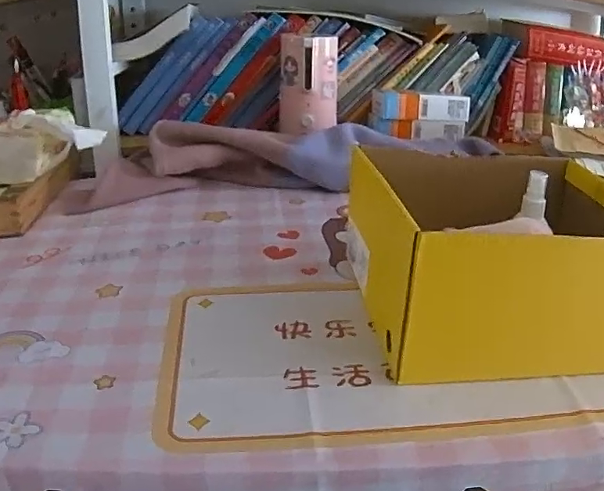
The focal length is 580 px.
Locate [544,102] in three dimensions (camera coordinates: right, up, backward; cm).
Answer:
(44.1, 27.6, -98.9)

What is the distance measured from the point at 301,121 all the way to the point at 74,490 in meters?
0.642

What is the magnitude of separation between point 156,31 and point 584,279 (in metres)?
0.691

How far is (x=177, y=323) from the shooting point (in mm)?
478

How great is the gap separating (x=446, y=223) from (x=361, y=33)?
43.3 centimetres

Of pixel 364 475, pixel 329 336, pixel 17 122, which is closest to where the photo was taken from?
pixel 364 475

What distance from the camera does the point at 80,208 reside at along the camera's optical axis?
719 millimetres

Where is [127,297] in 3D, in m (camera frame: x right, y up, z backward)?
(-0.159, -0.045, -0.515)

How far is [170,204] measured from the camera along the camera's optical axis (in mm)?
736

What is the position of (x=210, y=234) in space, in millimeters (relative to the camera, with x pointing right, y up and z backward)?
(-102, 13, -649)

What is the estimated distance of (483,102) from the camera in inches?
37.07

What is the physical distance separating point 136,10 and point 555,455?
1006 millimetres

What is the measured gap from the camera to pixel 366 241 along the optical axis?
50.5cm

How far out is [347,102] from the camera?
92.0cm

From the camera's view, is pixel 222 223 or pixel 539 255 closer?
pixel 539 255

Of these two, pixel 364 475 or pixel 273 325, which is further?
pixel 273 325

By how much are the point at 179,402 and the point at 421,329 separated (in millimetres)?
173

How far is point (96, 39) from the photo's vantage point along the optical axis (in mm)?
775

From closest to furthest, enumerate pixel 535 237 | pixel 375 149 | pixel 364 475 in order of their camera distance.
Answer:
pixel 364 475 → pixel 535 237 → pixel 375 149

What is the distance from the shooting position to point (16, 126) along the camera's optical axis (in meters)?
0.650

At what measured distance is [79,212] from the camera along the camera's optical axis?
715 mm

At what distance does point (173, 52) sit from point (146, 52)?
0.058m

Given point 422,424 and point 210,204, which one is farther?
point 210,204
